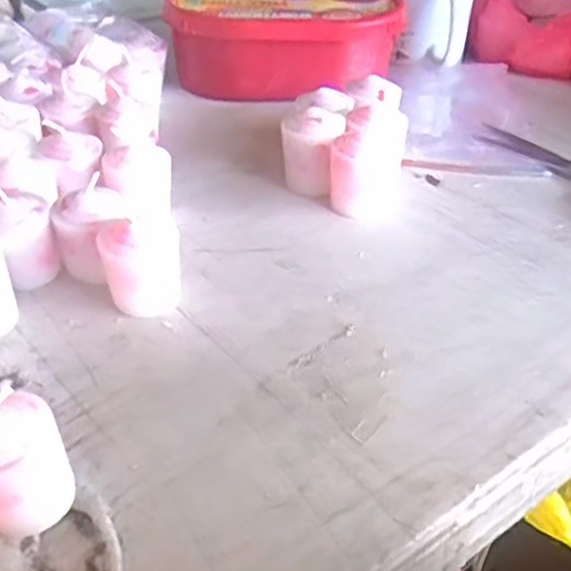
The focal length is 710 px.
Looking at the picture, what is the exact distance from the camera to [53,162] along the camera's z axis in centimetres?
41.0

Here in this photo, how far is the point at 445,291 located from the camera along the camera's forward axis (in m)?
0.378

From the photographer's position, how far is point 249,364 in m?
0.335

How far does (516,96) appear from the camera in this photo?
0.577 metres

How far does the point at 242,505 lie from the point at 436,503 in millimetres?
76

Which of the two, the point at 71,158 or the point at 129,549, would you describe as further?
the point at 71,158

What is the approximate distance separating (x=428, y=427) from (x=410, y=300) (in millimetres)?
84

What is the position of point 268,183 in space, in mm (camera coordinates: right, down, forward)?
(-11, -66, 464)

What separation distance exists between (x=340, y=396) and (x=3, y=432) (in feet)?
0.468

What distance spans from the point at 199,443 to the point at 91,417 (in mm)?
51

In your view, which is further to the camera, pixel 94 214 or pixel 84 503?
pixel 94 214

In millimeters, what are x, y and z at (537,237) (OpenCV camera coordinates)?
(145, -27, 414)

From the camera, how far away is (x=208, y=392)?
32.2cm

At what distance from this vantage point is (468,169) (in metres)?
0.478

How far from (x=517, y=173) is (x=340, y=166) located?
0.127 m

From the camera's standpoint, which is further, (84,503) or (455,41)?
(455,41)

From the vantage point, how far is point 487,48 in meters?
0.685

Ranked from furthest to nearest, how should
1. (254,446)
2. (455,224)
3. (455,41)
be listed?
1. (455,41)
2. (455,224)
3. (254,446)

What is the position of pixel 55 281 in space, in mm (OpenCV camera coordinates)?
(-125, -2, 384)

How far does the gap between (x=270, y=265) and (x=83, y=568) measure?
7.57 inches

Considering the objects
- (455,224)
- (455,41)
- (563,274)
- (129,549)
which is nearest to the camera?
(129,549)

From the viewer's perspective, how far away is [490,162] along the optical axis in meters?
0.483

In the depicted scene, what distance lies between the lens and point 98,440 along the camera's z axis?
0.982 feet
